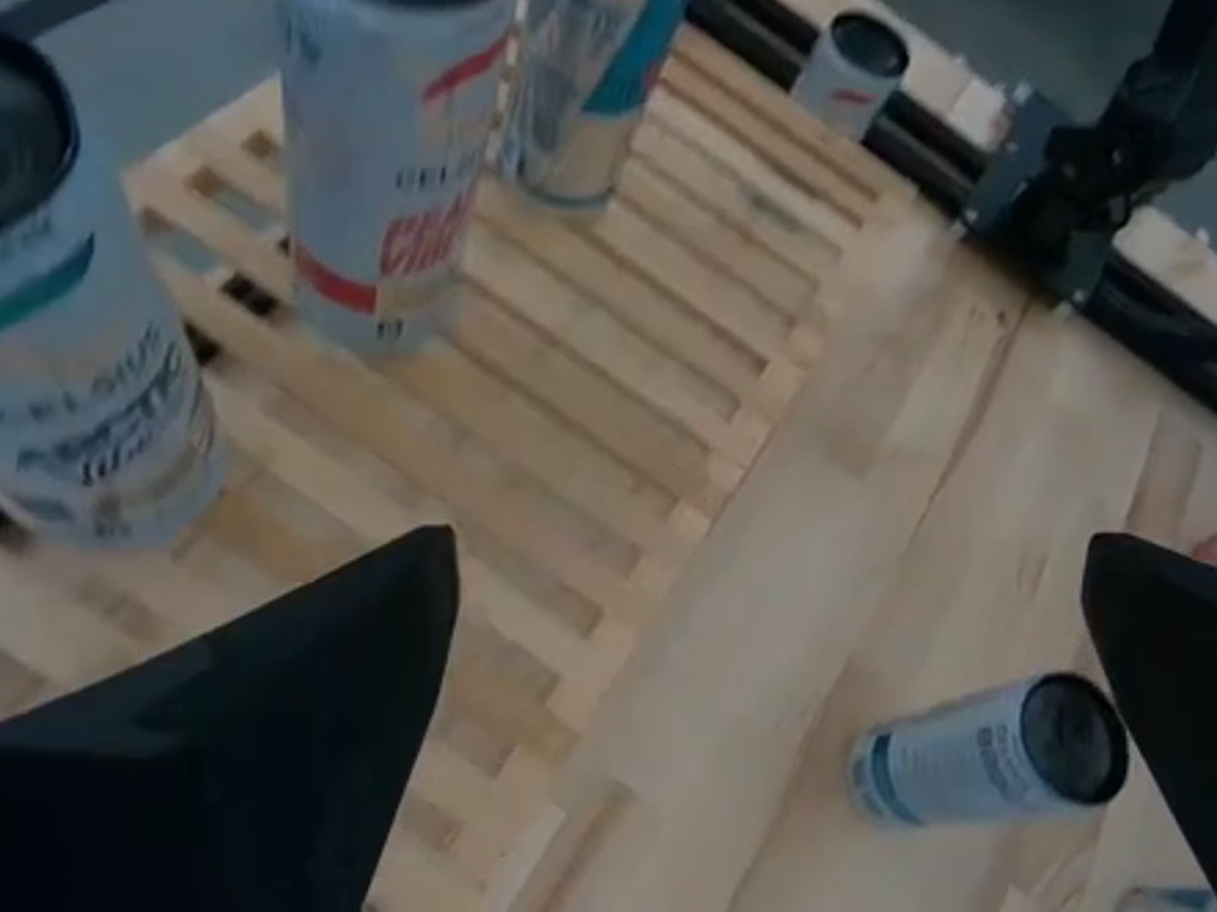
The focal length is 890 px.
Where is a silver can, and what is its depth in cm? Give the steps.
Position in the image: (1017, 751)
Endpoints: (971, 697), (1002, 819)
Apparent span = sqrt((1002 - 971)**2 + (819 - 697)**2) = 126 px
Actual span ~ 5.2 cm
Depth = focal length * actual span / apparent span = 890 * 5.2 / 126 = 36.7 cm
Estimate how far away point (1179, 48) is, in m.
0.58
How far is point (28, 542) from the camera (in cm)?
27.2
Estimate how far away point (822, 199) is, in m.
0.45
